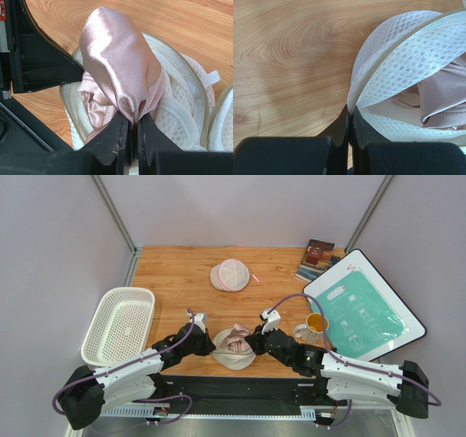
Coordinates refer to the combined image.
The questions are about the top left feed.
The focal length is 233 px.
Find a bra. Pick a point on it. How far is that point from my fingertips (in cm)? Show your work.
Where the fingertips would meet: pixel (134, 115), depth ≈ 14.9 cm
Bra: pixel (122, 71), depth ≈ 12.8 cm
Ahead = object depth - fingertip depth = 12.8 - 14.9 = -2.1 cm
Right of the fingertips ≈ -0.7 cm
Down from the fingertips ≈ -2.7 cm
Total distance = sqrt(ahead^2 + right^2 + down^2) = sqrt((-2.1)^2 + (-0.7)^2 + (-2.7)^2) = 3.5 cm
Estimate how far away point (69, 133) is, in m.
0.335
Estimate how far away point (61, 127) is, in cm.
34.2
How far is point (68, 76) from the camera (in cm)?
26.7
